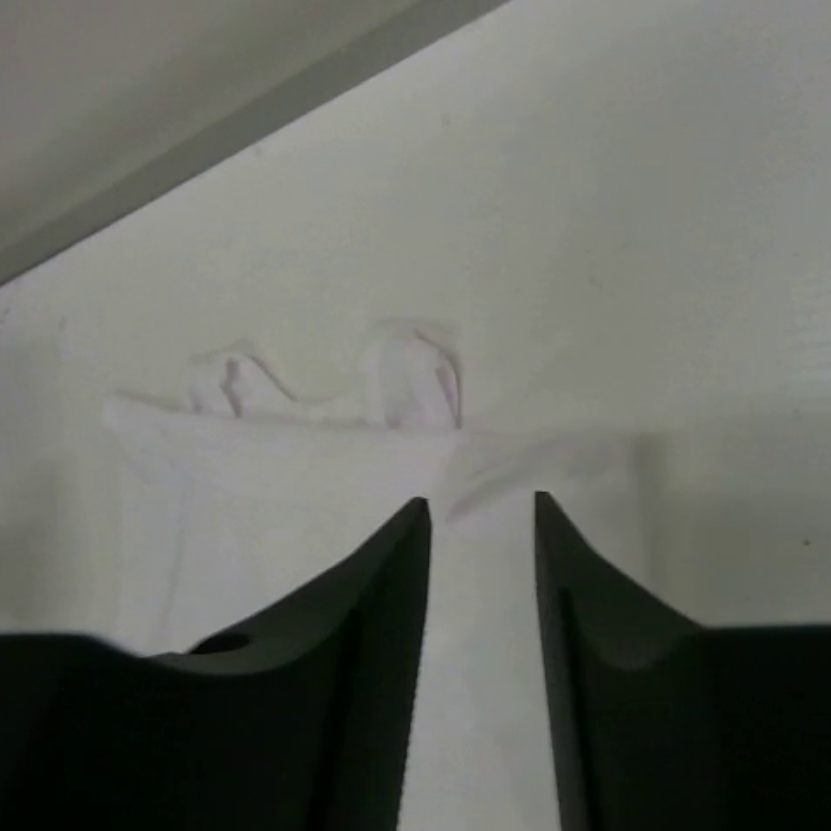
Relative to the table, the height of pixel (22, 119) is 4.9 centimeters.
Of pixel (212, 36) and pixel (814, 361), pixel (814, 361) is lower.
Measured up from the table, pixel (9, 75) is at 6.6 centimeters.
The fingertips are 9.2 centimeters off the table.
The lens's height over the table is 21.4 centimeters.
